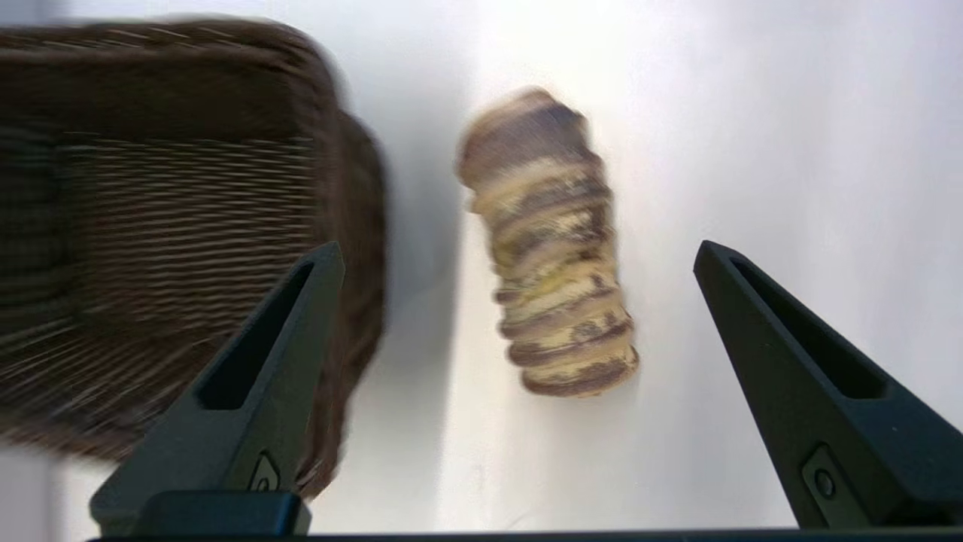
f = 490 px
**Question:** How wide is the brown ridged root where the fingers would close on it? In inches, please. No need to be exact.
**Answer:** 2 inches

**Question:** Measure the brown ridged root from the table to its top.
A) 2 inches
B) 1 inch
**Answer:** A

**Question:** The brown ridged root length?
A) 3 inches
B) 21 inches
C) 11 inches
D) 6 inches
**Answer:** D

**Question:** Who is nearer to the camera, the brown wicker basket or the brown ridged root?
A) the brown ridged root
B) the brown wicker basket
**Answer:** A

